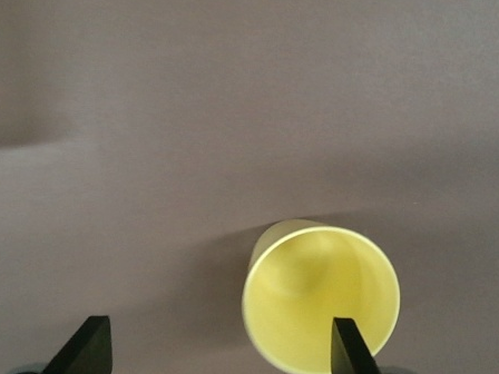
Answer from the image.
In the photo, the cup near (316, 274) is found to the right of the gripper.
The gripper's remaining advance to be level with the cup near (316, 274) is 11.6 cm.
